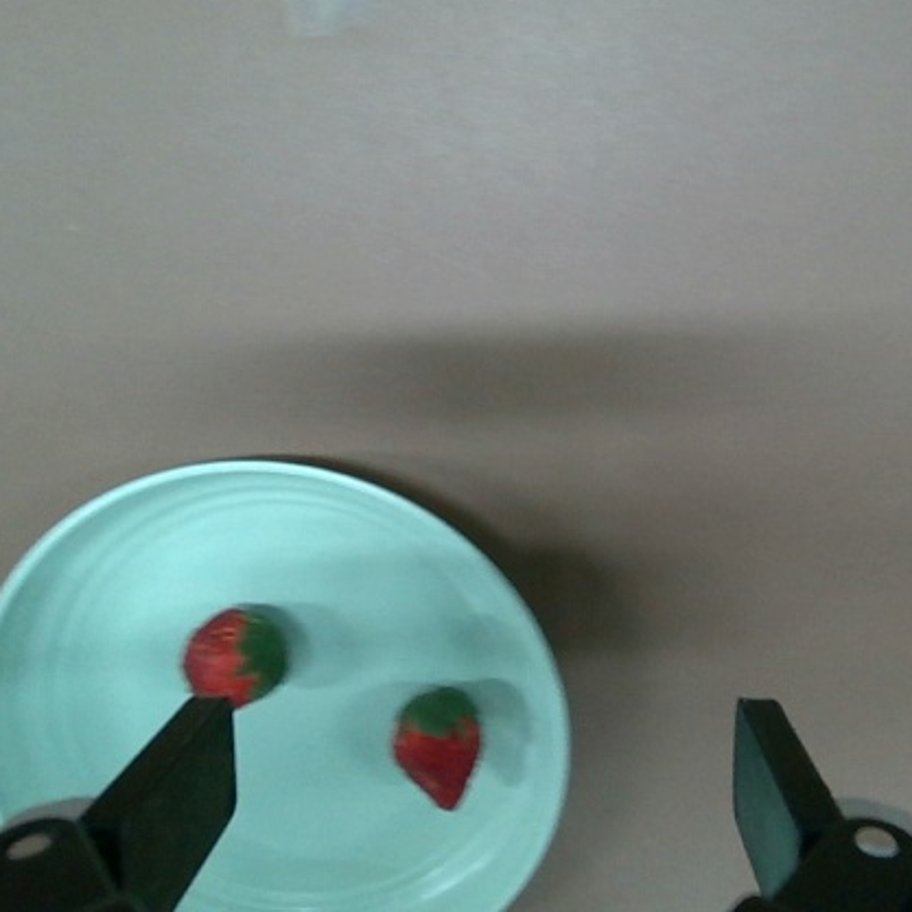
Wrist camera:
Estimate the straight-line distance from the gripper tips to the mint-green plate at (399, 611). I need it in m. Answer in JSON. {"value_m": 0.13}
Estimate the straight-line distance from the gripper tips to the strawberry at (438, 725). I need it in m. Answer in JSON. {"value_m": 0.12}
